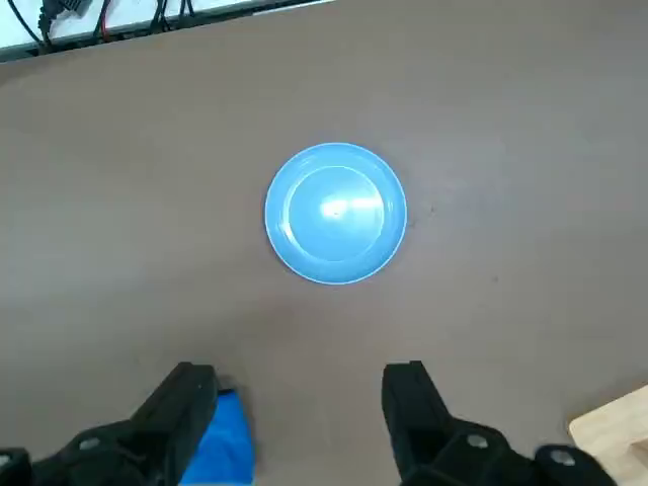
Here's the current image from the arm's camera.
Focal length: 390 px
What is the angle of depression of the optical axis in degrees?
87
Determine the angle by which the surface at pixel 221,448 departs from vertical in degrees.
73
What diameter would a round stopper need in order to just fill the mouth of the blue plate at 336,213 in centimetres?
18.6
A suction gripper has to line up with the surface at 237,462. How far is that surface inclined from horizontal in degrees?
23
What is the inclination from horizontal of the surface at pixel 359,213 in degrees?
1
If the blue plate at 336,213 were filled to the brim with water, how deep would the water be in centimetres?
1.8
